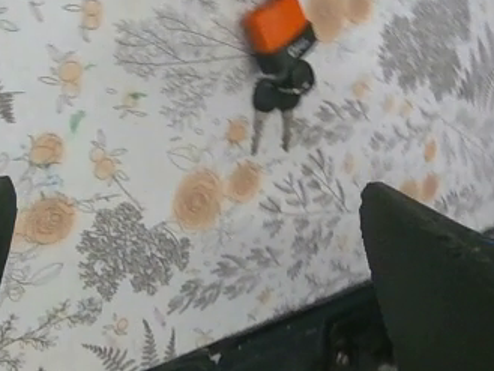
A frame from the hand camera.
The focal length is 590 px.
lateral delta fingertips to the key near [265, 95]
0.051 m to the right
Along the approach axis only, how far from the fingertips to the key near [265, 95]?
0.194 m
